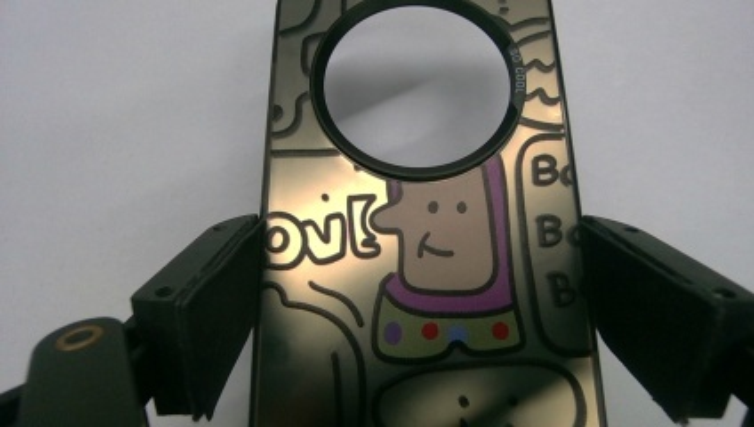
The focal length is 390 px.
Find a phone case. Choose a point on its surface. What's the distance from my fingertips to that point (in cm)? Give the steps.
Where the fingertips would meet: pixel (410, 239), depth ≈ 11.4 cm
Phone case: pixel (425, 330), depth ≈ 8.0 cm
Ahead = object depth - fingertip depth = 8.0 - 11.4 = -3.4 cm
Right of the fingertips ≈ 0.0 cm
Down from the fingertips ≈ 1.7 cm
Total distance = √(ahead² + right² + down²) = √((-3.4)² + 0.0² + 1.7²) = 3.8 cm
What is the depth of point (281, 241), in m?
0.09
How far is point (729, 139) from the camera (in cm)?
13.8
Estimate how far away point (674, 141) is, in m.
0.14
